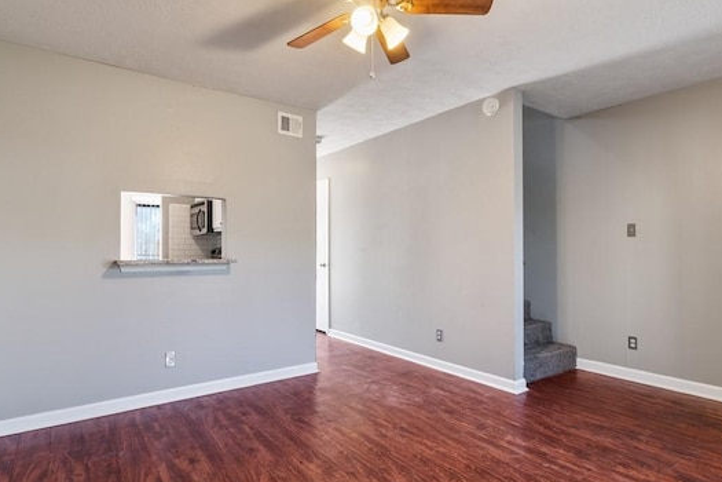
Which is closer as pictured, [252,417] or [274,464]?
[274,464]

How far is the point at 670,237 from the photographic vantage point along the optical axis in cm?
352

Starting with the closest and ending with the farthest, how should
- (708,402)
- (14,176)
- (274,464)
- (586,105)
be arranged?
(274,464)
(14,176)
(708,402)
(586,105)

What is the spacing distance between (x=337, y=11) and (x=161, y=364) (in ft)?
9.13

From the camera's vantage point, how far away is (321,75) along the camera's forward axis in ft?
10.3

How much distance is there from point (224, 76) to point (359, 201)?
2.40 meters

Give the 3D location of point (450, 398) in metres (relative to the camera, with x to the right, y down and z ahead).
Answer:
(0.71, 1.27, 3.26)

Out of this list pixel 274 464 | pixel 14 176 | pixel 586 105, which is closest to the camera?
pixel 274 464

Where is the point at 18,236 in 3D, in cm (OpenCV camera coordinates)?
(-223, -3, 264)

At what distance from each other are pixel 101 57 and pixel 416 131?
2.86m

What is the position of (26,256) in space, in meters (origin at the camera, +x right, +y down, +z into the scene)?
(-2.20, 0.11, 2.66)

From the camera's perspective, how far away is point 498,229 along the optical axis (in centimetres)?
358

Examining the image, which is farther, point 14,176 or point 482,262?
point 482,262

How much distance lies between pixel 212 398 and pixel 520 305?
2656mm

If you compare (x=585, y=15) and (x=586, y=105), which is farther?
(x=586, y=105)

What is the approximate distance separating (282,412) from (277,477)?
861 mm

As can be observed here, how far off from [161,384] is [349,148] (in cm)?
350

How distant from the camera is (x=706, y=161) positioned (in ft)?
11.0

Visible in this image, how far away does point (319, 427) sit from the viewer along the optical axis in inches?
107

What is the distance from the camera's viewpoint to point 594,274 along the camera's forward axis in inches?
158

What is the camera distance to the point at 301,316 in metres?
3.89

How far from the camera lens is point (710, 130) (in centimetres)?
332

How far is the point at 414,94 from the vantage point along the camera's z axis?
358 cm
